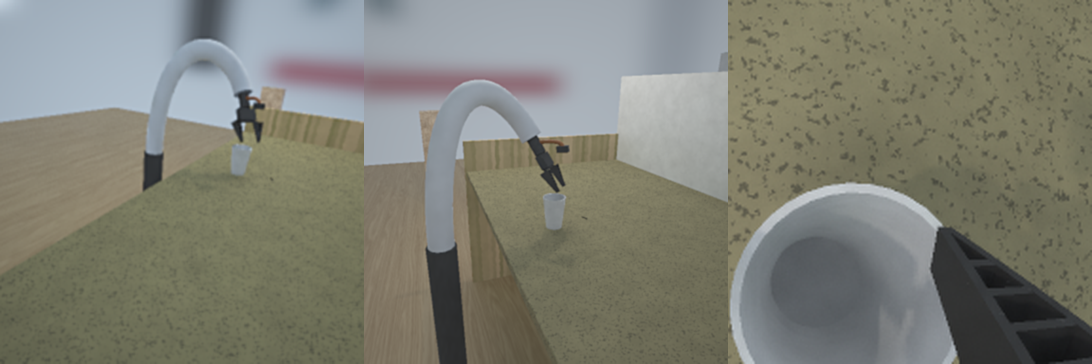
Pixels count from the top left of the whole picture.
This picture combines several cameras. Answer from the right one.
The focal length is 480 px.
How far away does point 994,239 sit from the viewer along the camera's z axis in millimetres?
287

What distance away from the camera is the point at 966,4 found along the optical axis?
0.305 m

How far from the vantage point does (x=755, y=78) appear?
25.7 centimetres

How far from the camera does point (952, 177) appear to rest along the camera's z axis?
28.4 cm
